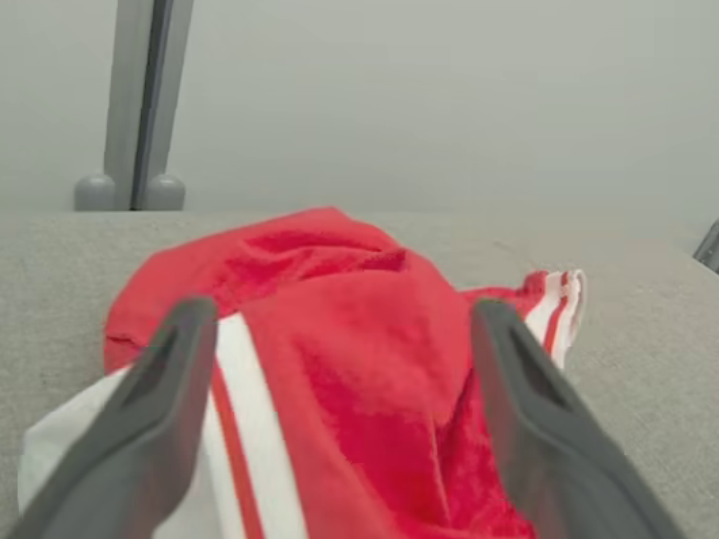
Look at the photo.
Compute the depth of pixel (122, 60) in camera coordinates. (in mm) 597 millimeters
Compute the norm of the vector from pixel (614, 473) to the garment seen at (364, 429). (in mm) 104 millimeters
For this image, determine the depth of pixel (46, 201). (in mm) 642 millimeters
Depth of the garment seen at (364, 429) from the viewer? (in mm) 170 millimeters
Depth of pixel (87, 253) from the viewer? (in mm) 339 millimeters
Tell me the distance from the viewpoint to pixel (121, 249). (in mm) 349 millimeters
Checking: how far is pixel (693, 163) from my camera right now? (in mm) 1059 millimeters
